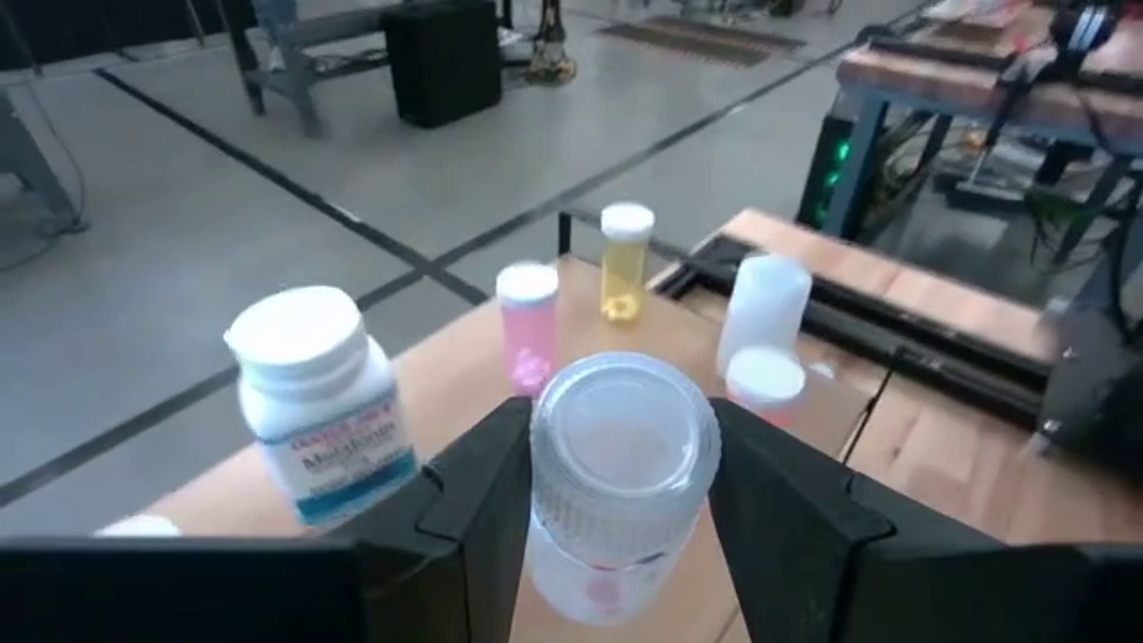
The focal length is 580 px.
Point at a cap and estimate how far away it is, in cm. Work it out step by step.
Position in the image: (763, 372)
Endpoints: (725, 377), (804, 377)
Apparent span = 804 - 725 = 79 px
True span ≈ 2.7 cm
Depth = focal length * true span / apparent span = 580 * 2.7 / 79 = 19.8 cm
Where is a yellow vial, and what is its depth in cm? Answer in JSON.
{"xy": [629, 220], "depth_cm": 29.1}
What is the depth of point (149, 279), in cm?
203.2
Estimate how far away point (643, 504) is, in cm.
9.3
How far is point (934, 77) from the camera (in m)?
1.26
